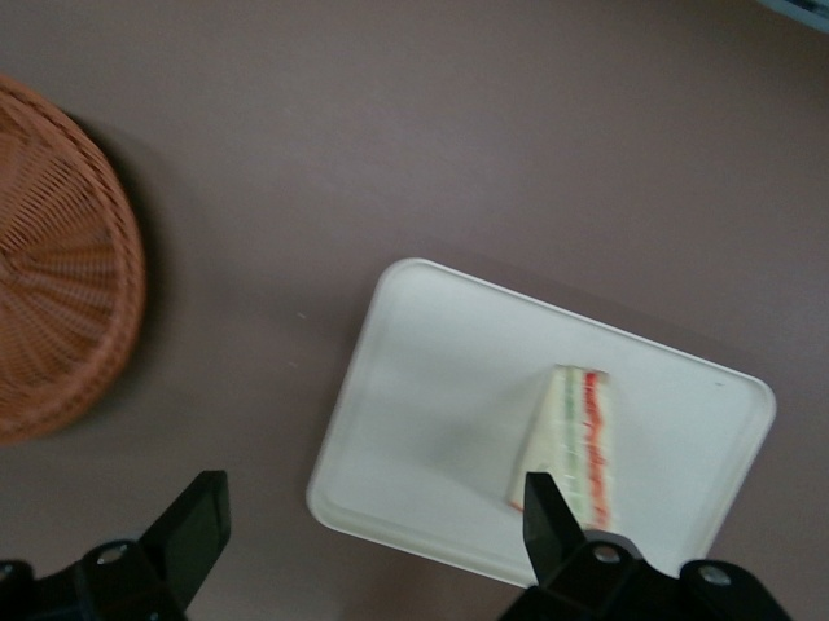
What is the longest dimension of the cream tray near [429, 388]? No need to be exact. ~39 cm
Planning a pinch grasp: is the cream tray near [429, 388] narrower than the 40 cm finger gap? Yes
